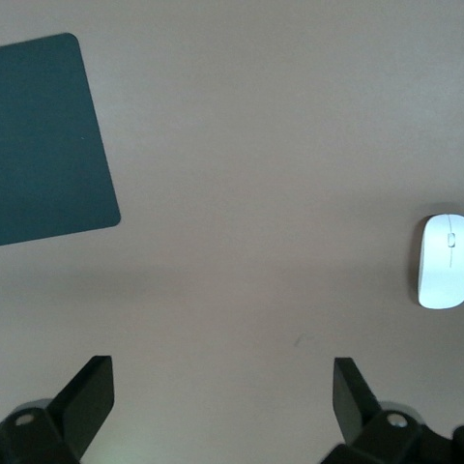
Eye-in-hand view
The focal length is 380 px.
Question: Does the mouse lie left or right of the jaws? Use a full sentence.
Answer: The mouse lies to the gripper's right.

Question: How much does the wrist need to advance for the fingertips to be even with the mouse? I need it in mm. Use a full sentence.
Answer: For the fingertips to be even with the mouse, the arm must advance 250 mm.

